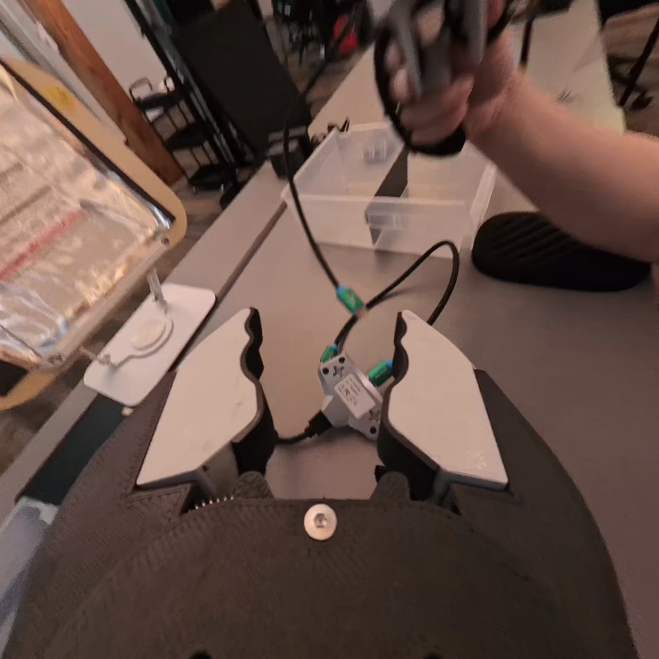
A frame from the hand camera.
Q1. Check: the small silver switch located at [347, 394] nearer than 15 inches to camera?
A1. yes

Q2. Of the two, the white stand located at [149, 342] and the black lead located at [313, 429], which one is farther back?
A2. the white stand

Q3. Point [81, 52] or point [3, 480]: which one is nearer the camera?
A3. point [3, 480]

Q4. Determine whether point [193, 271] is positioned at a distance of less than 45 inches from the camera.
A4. yes

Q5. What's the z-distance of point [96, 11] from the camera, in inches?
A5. approx. 130.5 inches

